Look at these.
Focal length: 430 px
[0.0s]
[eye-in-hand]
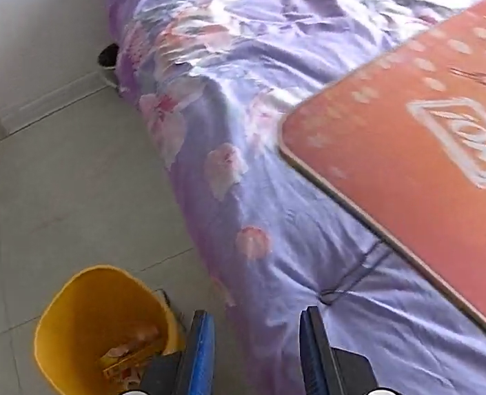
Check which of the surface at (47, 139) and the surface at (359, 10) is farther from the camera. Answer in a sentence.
Out of the surface at (47, 139) and the surface at (359, 10), the one further from the camera is the surface at (47, 139).

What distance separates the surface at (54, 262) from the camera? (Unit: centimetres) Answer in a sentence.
From the viewpoint of this photo, the surface at (54, 262) is 110.5 centimeters away.

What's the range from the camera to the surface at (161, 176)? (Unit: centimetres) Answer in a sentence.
Measured from the camera, the surface at (161, 176) is 122.3 centimeters away.

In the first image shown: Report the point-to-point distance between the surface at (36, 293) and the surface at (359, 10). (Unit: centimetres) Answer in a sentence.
The surface at (36, 293) and the surface at (359, 10) are 106.9 centimeters apart.

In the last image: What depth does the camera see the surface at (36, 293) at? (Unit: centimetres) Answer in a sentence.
Along the camera's viewing axis, the surface at (36, 293) is 105.6 centimeters out.

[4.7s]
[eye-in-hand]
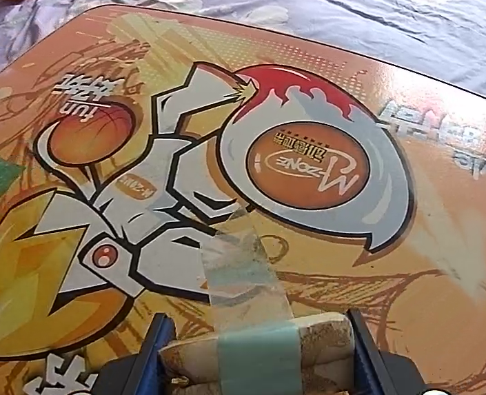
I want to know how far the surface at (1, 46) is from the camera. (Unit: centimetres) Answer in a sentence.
Looking through the camera, the surface at (1, 46) is about 82.0 centimeters away.

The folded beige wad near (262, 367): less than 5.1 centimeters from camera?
No.

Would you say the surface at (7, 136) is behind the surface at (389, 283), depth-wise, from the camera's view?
Yes.

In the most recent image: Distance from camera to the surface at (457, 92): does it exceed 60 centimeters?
No.

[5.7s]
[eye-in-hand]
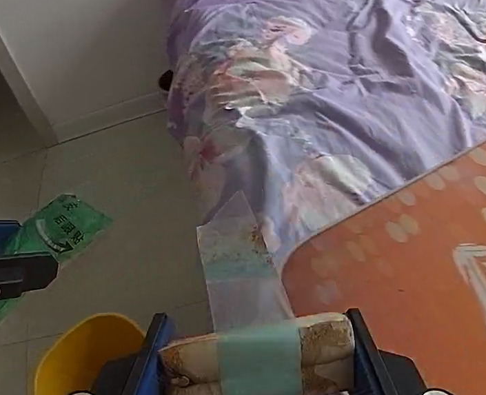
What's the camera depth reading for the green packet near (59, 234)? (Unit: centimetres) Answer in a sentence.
The green packet near (59, 234) is at a depth of 19.4 centimeters.

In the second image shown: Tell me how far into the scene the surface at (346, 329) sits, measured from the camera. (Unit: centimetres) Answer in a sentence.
Seen from the camera, the surface at (346, 329) lies at a depth of 9.8 centimeters.

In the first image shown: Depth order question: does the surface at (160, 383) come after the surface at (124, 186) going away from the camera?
No.

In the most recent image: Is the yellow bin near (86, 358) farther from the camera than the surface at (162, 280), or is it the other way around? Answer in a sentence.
Of the yellow bin near (86, 358) and the surface at (162, 280), the more distant from the viewpoint is the surface at (162, 280).

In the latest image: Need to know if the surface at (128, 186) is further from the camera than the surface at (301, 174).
Yes.

